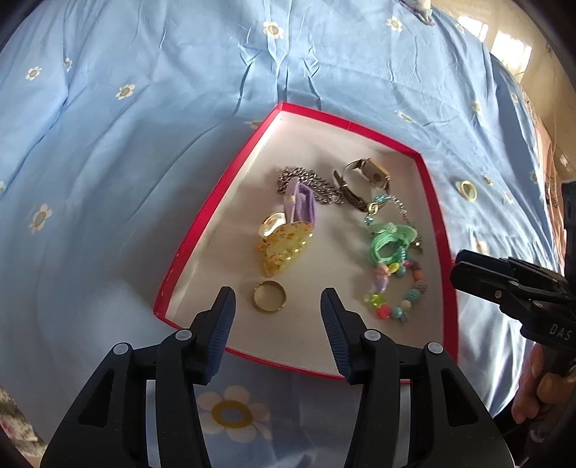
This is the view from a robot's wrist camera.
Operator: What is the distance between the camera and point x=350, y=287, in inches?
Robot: Approximately 6.3 in
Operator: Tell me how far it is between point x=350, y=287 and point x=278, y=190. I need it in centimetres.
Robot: Approximately 10.7 cm
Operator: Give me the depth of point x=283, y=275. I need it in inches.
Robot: Approximately 6.3 in
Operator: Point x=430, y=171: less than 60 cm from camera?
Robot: Yes
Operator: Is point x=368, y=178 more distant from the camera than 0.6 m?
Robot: No
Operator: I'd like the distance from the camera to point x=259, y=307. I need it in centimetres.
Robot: Approximately 14.2 cm
